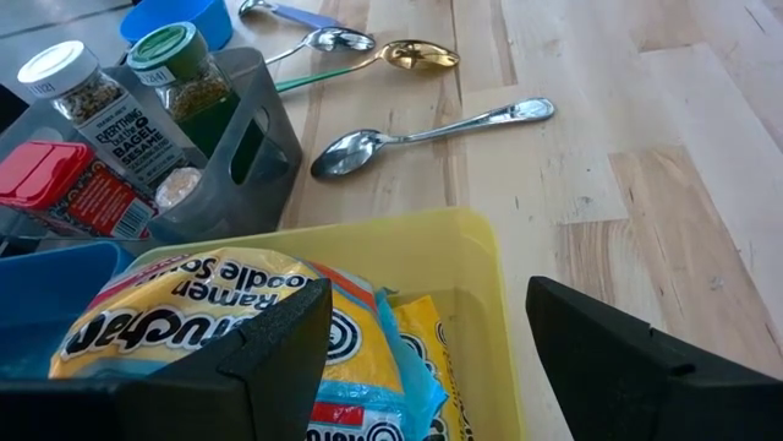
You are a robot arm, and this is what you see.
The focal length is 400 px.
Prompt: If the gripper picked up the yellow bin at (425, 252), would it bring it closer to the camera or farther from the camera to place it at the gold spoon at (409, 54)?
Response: farther

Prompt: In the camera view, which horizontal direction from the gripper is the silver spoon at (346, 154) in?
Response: left

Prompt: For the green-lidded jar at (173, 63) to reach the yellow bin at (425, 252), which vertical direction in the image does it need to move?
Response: down

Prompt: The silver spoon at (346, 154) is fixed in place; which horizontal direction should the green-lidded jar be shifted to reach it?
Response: right

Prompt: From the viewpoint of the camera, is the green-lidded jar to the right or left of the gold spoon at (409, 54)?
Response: left

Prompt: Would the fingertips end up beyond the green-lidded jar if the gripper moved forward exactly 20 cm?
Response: yes

